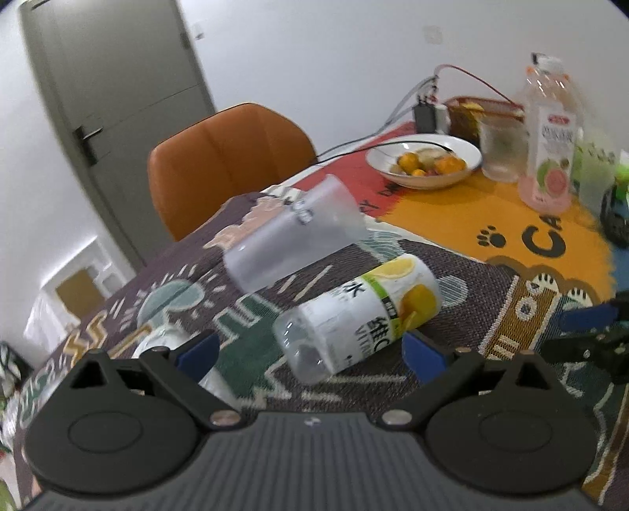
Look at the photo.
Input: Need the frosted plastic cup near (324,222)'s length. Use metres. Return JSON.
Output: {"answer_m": 0.152}
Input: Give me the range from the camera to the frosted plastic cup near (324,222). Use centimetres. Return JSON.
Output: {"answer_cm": 29.8}
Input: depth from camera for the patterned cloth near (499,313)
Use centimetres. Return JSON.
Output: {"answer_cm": 22.3}
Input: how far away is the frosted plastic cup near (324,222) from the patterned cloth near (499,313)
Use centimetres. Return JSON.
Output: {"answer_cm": 19.4}
